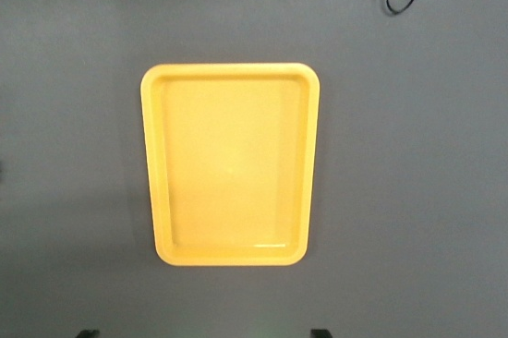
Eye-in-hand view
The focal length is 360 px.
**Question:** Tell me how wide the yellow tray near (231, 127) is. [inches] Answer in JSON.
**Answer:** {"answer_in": 10.4}

